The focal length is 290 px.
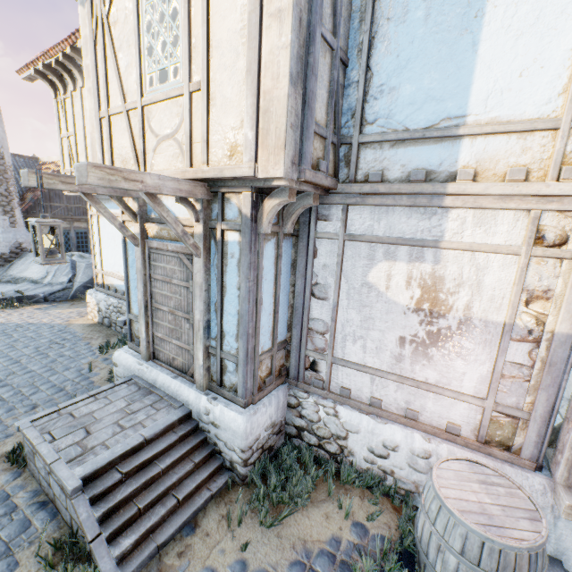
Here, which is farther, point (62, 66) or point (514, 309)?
point (62, 66)

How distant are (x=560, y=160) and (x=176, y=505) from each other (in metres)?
5.51

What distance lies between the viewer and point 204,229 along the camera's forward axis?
3.77m

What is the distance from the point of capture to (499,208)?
2.99m

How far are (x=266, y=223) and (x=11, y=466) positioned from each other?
4.90 meters

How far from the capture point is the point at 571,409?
2982mm

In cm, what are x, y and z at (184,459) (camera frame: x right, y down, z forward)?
(-136, 233, 383)

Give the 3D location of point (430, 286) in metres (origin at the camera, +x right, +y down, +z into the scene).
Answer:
(1.75, 0.01, 3.47)

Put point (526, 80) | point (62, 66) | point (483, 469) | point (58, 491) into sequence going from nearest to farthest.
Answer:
point (526, 80)
point (483, 469)
point (58, 491)
point (62, 66)

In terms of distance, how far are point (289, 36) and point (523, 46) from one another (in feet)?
7.37

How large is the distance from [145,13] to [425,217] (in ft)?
14.3

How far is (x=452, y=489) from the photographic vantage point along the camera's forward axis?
9.22 ft

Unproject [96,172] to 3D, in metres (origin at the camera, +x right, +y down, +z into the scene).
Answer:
(-1.72, -1.02, 2.59)

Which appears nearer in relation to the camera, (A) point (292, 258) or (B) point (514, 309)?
(B) point (514, 309)

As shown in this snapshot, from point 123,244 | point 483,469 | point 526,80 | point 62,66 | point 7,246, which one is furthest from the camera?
point 7,246

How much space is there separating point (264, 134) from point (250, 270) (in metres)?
1.51

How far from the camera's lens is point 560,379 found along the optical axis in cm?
299

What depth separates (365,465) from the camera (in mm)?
4051

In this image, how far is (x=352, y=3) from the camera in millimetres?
3363

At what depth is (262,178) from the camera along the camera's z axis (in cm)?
310

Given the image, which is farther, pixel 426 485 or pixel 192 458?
pixel 192 458

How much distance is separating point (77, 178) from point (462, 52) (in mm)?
4037

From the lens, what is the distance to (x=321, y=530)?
11.2 ft
